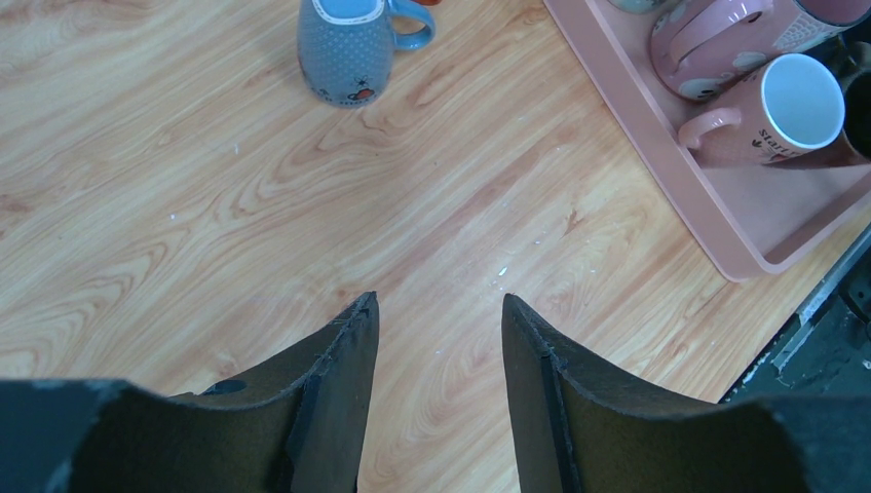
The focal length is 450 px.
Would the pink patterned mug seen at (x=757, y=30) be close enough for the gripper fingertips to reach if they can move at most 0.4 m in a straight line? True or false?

true

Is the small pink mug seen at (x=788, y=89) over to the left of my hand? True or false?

false

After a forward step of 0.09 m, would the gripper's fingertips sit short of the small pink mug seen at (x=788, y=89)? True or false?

true

